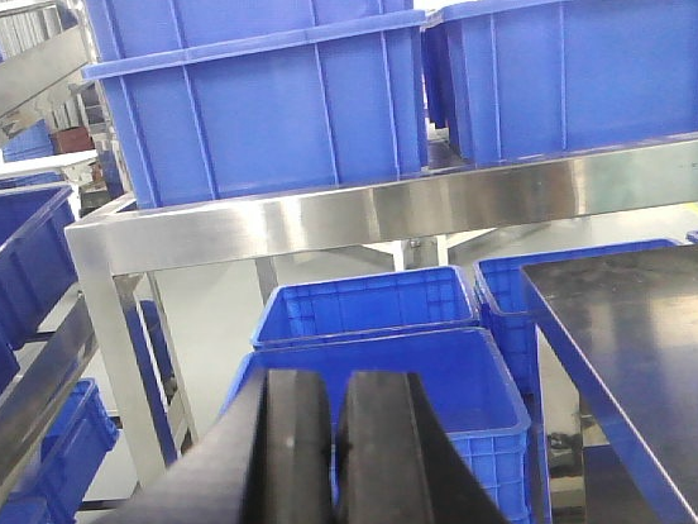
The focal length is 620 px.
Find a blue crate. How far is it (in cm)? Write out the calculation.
Pixel: (310, 106)
Edges: (122, 142), (419, 91)
Span in pixels = √((419 - 122)² + (142 - 91)²) = 301 px
True span ≈ 31.3 cm
Distance from the camera = focal length · true span / span in pixels = 620 · 31.3 / 301 = 64.5 cm
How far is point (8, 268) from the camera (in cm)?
103.8
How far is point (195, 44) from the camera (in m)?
0.625
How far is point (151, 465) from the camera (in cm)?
73.3
